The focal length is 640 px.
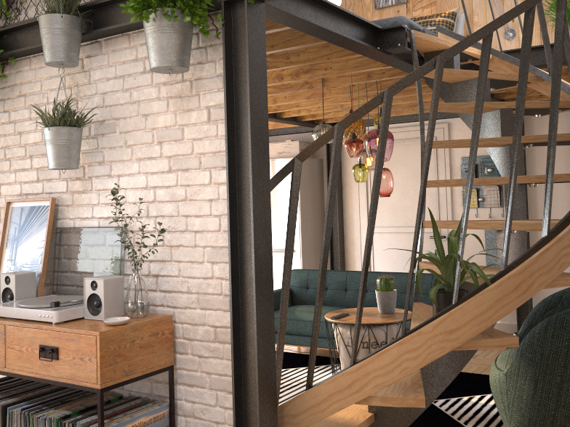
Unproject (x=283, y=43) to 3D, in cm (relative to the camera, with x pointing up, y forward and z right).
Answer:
(101, 377, -1)

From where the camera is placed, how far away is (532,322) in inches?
164

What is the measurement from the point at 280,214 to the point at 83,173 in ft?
14.6

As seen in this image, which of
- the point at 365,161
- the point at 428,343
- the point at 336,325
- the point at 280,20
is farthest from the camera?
the point at 365,161

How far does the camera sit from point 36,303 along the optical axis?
10.2ft

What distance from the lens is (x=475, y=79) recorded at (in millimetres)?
3965

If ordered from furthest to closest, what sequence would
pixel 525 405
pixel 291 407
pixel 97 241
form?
pixel 525 405, pixel 97 241, pixel 291 407

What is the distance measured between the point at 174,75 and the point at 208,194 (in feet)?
1.99

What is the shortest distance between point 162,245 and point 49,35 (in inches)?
46.0

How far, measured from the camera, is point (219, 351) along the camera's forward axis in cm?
294

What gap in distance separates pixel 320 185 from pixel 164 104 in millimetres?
5038

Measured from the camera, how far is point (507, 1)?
669cm

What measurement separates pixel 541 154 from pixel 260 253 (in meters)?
4.83

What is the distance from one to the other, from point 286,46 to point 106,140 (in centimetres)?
119

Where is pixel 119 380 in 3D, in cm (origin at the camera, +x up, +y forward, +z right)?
(-70, 279, -70)

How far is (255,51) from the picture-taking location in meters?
2.73

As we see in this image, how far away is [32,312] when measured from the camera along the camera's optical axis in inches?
118

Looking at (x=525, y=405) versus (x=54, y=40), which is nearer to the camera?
(x=54, y=40)

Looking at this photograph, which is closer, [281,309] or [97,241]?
[281,309]

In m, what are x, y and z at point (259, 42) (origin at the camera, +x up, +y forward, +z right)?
(0.74, 2.75, -0.11)

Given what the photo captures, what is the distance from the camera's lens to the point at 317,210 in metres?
7.93

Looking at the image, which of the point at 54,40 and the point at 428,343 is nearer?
the point at 428,343

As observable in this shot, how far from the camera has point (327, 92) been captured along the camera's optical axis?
5.62 metres
